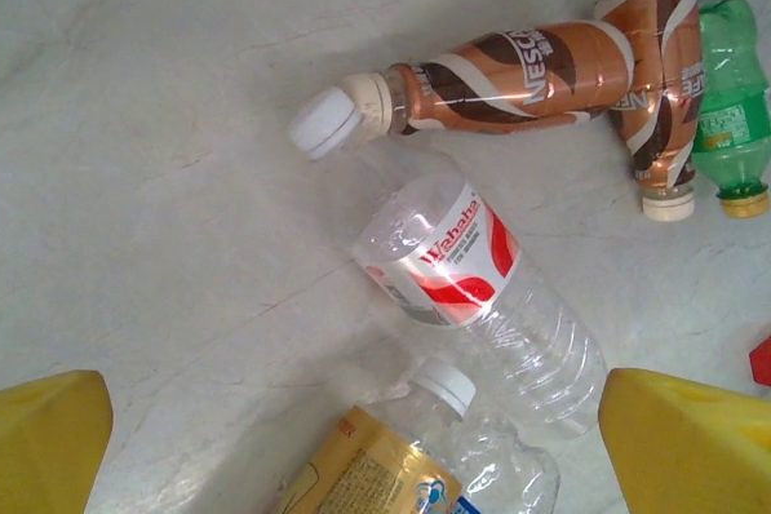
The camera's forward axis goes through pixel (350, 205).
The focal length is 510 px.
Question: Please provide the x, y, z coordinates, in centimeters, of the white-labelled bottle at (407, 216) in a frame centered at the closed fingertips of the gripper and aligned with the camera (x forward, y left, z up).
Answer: 14.1, -2.5, 3.0

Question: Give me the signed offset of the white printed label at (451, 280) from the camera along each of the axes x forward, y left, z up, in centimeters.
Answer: 22.8, -4.5, -3.4

